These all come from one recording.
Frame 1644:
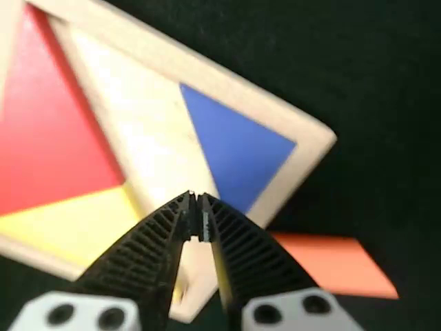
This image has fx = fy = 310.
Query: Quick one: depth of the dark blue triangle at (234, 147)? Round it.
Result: The depth of the dark blue triangle at (234, 147) is 12 cm.
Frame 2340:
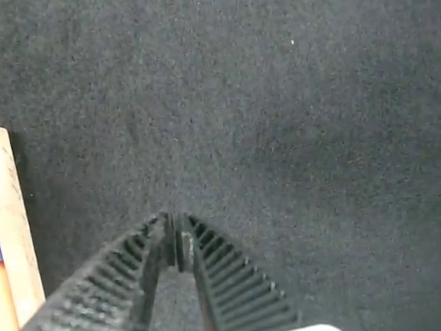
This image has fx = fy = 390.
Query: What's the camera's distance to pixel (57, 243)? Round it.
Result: The photo places pixel (57, 243) at a depth of 17 cm.
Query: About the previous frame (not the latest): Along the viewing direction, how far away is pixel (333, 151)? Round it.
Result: By my estimate, pixel (333, 151) is 13 cm from the camera.
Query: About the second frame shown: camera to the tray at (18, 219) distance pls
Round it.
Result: The tray at (18, 219) has a depth from the camera of 16 cm.
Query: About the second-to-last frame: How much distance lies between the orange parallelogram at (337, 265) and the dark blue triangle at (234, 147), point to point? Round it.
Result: The Euclidean distance from the orange parallelogram at (337, 265) to the dark blue triangle at (234, 147) measures 7 cm.
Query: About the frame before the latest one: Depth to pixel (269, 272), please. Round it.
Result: The estimated depth of pixel (269, 272) from the camera is 9 cm.
